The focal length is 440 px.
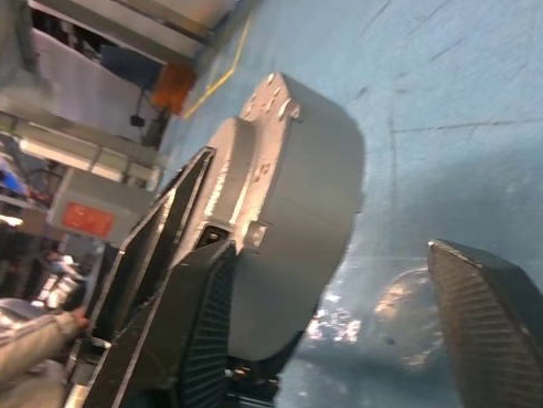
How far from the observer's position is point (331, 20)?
372 millimetres

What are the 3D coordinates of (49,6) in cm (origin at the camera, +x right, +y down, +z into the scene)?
(-44.2, -39.4, 87.4)

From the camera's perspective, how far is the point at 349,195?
10.4 centimetres

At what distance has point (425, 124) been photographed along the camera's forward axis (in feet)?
0.717

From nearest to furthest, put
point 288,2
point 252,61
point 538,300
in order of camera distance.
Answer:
point 538,300 → point 288,2 → point 252,61

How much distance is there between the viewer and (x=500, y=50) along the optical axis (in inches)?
7.36

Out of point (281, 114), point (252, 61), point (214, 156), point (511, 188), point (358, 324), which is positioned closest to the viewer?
point (281, 114)

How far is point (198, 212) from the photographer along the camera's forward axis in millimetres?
120

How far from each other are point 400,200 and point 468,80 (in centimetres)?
6.5

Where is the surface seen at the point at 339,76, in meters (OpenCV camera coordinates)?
(0.051, -0.095, 0.324)

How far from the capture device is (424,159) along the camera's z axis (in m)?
0.210

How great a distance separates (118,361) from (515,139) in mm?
161

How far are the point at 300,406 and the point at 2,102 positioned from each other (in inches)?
33.22

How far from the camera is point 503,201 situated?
0.533ft

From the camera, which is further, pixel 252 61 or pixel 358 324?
pixel 252 61

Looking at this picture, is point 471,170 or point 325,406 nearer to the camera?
point 471,170

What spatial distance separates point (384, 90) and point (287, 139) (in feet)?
0.599

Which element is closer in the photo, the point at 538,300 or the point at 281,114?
the point at 538,300

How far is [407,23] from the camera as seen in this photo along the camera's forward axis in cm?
26.2

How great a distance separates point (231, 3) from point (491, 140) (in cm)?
72.8

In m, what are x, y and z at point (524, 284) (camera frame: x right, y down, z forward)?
(0.044, 0.014, 0.074)

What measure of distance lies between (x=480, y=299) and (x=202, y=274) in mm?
50

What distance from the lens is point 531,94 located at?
16.5 centimetres
